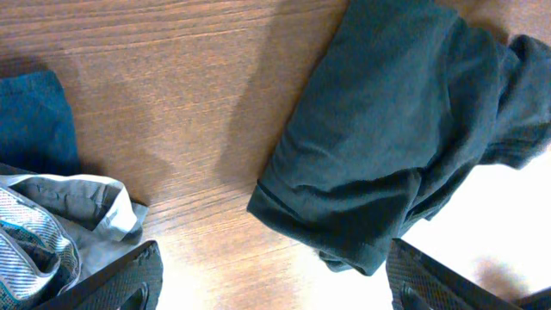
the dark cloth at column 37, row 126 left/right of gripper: left
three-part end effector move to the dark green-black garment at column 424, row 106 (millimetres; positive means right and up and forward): (+131, +3, +170)
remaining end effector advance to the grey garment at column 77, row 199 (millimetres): 113
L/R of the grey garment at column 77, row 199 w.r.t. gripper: left
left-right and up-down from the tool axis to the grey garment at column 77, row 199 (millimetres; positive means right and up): (-159, -58)
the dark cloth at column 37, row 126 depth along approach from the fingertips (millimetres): 126
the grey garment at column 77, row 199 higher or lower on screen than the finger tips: higher
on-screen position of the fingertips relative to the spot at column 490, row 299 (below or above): above
